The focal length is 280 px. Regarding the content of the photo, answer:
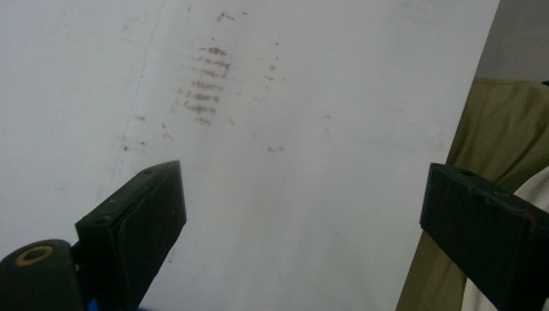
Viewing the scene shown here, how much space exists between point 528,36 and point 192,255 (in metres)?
1.07

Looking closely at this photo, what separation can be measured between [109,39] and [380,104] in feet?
0.86

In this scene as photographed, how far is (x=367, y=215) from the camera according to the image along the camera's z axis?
0.870 feet

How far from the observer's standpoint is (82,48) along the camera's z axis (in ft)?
0.86

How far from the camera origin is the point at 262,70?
262 mm

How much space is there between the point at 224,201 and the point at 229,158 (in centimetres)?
4.1

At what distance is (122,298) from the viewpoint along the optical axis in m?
0.06

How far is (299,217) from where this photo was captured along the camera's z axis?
26.5 cm

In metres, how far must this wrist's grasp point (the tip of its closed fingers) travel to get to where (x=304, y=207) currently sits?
0.16

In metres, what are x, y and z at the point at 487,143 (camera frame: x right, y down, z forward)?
(0.275, -0.016, 0.357)

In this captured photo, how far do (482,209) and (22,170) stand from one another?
0.35m

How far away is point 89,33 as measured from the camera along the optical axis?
0.857ft

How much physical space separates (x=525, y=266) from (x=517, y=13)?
3.544 feet

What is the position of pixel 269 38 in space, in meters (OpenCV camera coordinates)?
(-0.003, -0.109, 0.261)

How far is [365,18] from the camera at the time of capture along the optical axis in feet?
0.85

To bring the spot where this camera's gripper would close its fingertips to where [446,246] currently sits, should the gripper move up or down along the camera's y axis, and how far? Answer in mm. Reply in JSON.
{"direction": "down", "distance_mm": 21}

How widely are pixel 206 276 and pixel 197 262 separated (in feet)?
0.05

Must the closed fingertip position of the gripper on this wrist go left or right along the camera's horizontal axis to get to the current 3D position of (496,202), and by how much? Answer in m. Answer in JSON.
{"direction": "right", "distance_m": 0.043}

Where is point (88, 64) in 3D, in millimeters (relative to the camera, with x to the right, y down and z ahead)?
(-174, -86, 262)

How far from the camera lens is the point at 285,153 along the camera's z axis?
0.865ft

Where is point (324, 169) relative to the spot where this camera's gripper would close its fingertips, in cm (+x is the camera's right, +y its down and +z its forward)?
(3.7, 0.6, 15.2)

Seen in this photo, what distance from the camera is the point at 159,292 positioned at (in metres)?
0.27
